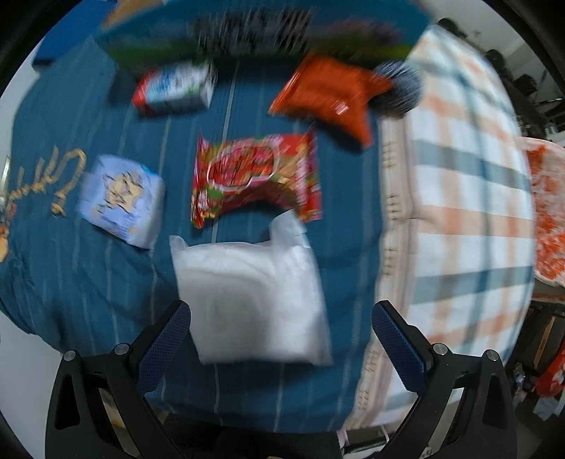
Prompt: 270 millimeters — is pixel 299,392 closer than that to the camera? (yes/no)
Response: Yes

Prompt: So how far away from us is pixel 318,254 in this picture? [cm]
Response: Approximately 18.2 centimeters

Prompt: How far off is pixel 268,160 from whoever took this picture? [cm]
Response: Approximately 14.8 centimeters

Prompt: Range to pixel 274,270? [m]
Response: Approximately 0.143 meters

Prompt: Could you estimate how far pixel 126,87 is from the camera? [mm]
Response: Approximately 178 millimeters

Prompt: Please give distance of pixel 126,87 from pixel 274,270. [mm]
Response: Approximately 300 millimeters

